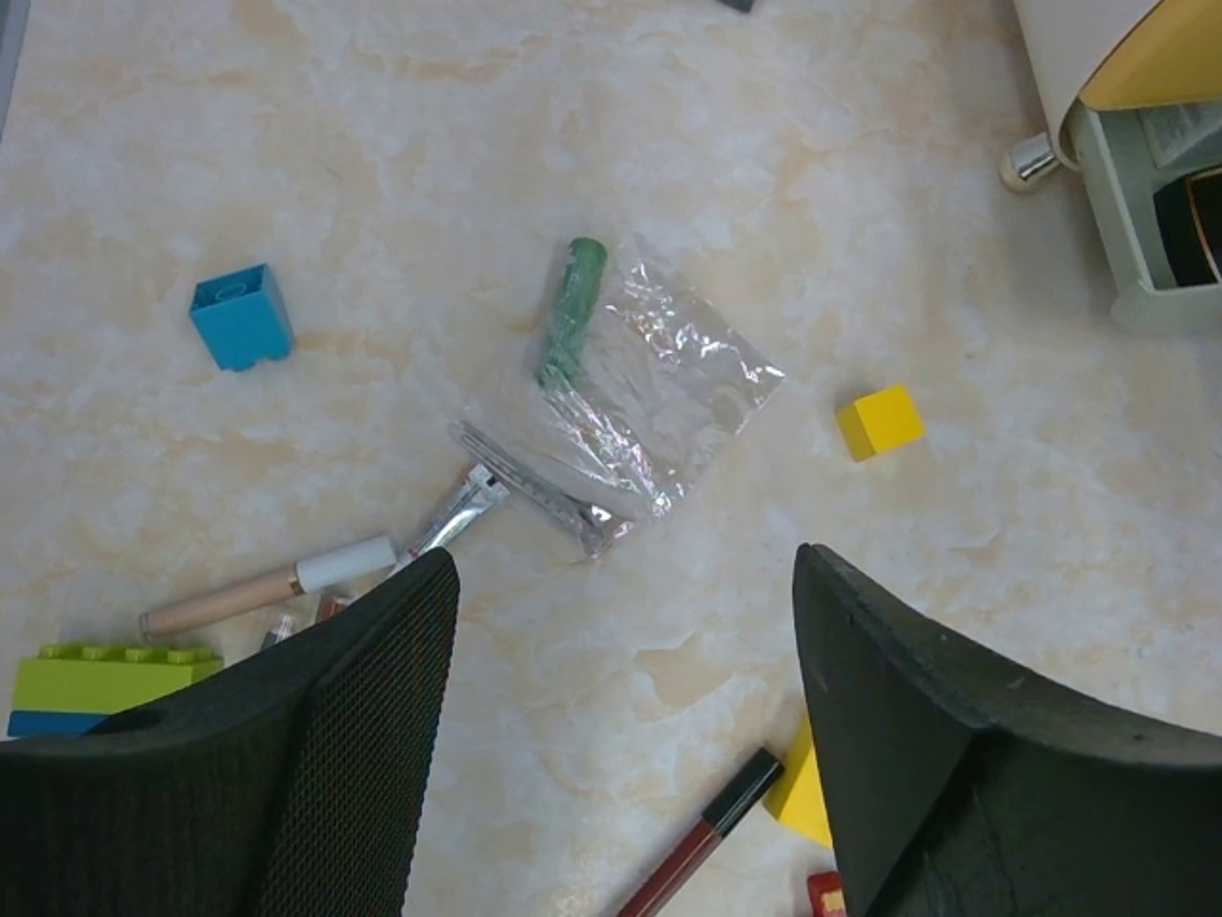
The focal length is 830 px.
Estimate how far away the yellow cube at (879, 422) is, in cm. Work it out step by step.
True size ≈ 3.2 cm
Edges: (845, 436), (914, 409)
Size in pixels = √((914 - 845)² + (436 - 409)²) = 74 px
Distance from the camera = focal length · true size / size in pixels = 830 · 3.2 / 74 = 35.9 cm
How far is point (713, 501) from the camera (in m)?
0.370
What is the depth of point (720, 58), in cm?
40.7
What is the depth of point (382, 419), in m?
0.364
